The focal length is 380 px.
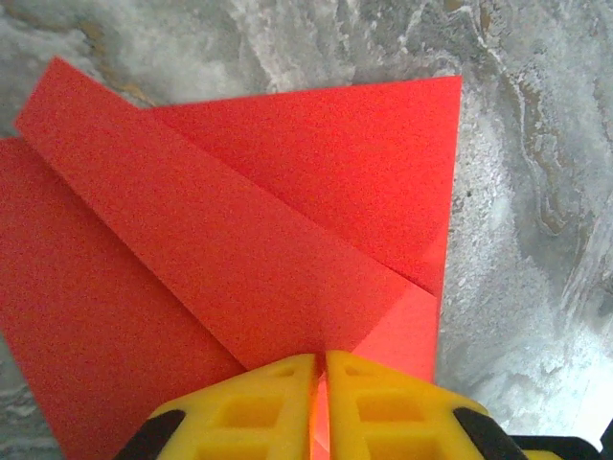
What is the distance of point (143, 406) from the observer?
6.7 cm

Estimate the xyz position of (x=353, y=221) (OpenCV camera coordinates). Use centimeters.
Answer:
(1.0, -0.2, 8.4)

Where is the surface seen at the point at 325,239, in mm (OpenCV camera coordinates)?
(3, 2, 81)

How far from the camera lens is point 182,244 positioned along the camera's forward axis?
0.063 metres

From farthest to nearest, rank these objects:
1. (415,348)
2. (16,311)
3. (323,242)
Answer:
(415,348) > (323,242) > (16,311)

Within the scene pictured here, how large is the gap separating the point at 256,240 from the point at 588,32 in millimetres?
140

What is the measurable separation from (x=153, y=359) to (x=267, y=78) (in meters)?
0.053

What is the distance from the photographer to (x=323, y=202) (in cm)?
7.8

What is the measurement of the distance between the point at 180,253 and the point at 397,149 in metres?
0.052

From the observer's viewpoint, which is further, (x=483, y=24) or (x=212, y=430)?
(x=483, y=24)

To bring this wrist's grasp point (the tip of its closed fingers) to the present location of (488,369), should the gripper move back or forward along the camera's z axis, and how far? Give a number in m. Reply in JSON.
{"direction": "forward", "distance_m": 0.068}

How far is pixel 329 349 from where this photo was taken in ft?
0.296

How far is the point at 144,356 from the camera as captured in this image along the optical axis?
2.55 inches

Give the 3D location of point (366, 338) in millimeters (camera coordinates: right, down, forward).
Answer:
(14, 28, 96)

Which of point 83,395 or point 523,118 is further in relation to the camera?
point 523,118

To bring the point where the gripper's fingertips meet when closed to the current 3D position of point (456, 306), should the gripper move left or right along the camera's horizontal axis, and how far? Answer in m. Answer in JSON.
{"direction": "right", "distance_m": 0.048}

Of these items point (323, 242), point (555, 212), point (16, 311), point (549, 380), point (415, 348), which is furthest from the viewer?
point (549, 380)

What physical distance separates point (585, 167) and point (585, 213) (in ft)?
0.091

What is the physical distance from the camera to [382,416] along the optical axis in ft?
0.236

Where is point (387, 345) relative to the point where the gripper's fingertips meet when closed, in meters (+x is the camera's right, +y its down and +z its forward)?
(0.020, -0.004, 0.010)

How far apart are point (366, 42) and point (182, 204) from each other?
4.9 cm

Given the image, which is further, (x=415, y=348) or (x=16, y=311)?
(x=415, y=348)

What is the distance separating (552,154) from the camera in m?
0.139

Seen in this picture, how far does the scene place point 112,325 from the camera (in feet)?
0.198

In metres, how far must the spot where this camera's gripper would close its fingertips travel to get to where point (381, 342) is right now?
0.020

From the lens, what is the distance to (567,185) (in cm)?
15.6
